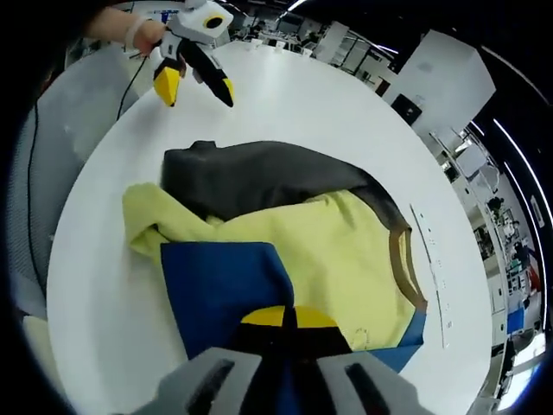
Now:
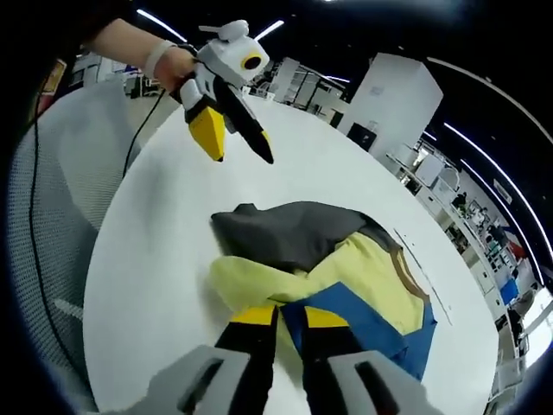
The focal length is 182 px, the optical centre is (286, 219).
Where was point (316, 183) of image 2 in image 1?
[318, 131]
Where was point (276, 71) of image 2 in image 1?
[323, 33]
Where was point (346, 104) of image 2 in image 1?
[393, 74]
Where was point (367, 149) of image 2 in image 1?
[410, 123]
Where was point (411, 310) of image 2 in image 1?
[392, 317]
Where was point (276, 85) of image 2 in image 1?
[322, 46]
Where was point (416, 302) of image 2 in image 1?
[405, 307]
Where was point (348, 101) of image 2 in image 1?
[396, 72]
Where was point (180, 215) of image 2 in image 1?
[142, 153]
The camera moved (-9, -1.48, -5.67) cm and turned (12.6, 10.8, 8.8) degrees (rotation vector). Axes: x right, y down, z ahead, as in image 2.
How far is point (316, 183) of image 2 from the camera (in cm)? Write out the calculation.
Match in image 1: (318, 131)
Lens distortion: too large to triangulate
Estimated depth ≈ 40.3 cm
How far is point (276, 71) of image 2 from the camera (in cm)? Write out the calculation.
Match in image 1: (323, 33)
Lens distortion: too large to triangulate
Estimated depth ≈ 425.5 cm
